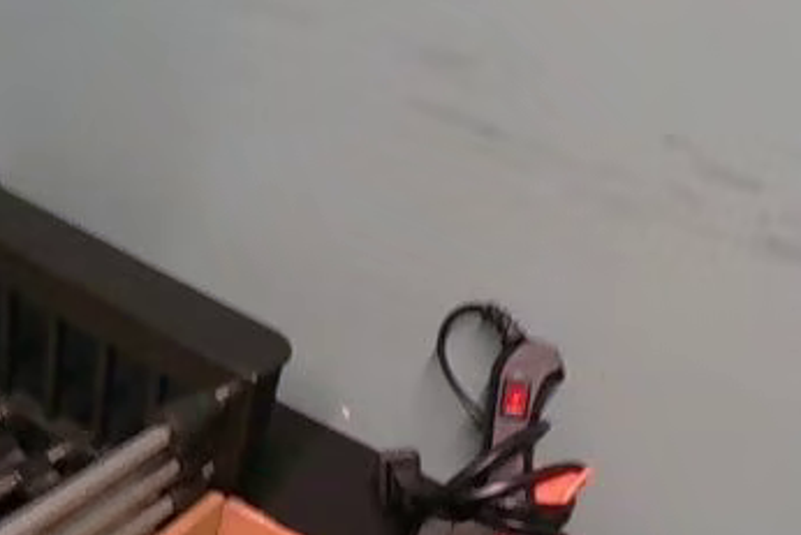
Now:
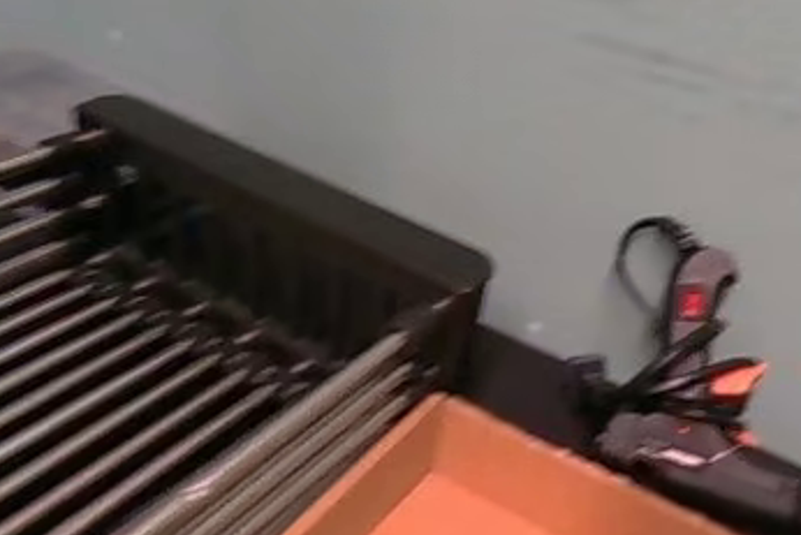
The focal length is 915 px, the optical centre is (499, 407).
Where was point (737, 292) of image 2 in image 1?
[562, 391]
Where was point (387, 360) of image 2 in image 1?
[153, 455]
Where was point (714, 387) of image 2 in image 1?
[535, 495]
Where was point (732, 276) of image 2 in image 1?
[558, 373]
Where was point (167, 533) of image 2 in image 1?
out of view
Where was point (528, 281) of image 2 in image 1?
[336, 363]
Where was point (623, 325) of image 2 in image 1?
[443, 416]
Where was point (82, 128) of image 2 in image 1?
out of view
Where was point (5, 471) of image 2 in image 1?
out of view
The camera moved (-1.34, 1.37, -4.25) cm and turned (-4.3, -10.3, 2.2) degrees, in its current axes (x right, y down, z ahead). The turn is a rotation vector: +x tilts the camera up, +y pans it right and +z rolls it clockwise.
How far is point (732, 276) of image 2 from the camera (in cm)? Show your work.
Same point in image 1: (558, 373)
Lens distortion: small
With the camera's turn undone = (558, 373) rotated by (4.3, 10.3, -2.2) degrees = (725, 296)
Shift in y = 296 - 276 = 20 px
Pixels from centre = 296 - 407 = -111 px
Depth = (focal length * move down - pixels from centre * move ahead) / shift = (915 * 1.37 - (-111) * (-4.25)) / 20 = (1253.55 - 471.75) / 20 = 781.8 / 20 = 39.1 cm
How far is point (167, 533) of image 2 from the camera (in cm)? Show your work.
Same point in image 1: out of view, so can't triangulate
Depth by eye ~ 24.6 cm
